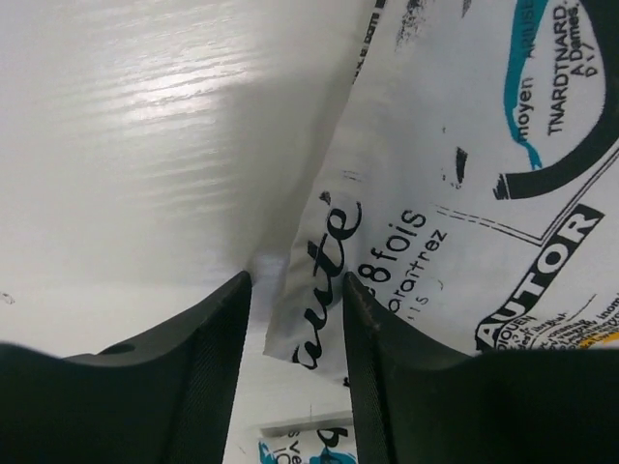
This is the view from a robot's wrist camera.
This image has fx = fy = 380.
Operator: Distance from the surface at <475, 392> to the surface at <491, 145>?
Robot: My estimate is 108mm.
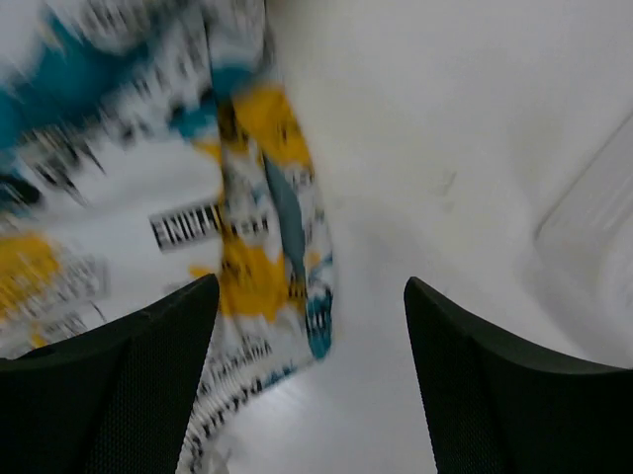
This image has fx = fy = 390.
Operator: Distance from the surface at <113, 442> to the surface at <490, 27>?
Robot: My estimate is 314mm.
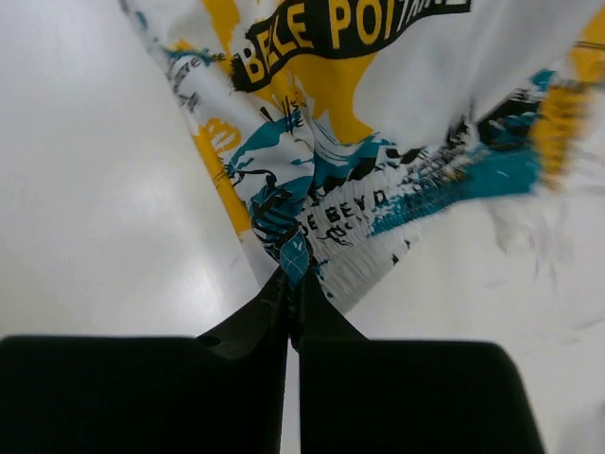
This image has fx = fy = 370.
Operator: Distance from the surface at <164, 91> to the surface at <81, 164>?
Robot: My estimate is 55mm.
